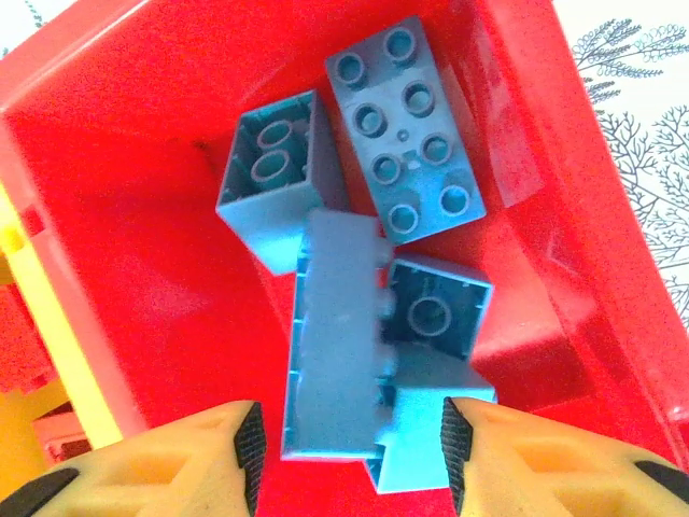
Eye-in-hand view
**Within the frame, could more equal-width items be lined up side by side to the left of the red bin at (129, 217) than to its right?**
no

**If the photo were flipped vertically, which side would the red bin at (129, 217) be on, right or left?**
left

